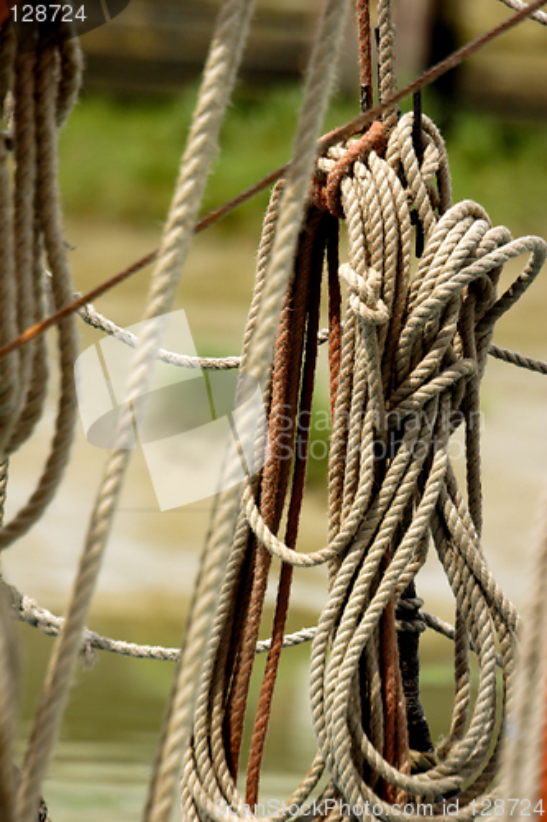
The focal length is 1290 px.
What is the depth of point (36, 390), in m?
1.284
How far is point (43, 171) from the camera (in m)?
1.274
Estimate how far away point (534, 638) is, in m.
1.180
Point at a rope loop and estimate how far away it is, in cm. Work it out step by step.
Location: (345, 165)
Edges: (319, 204), (380, 122)
Size in pixels = sqrt((380 - 319)^2 + (204 - 122)^2) = 102 px
True size: about 12.0 cm
Distance = focal length * true size / size in pixels = 1290 * 12.0 / 102 = 151.8 cm
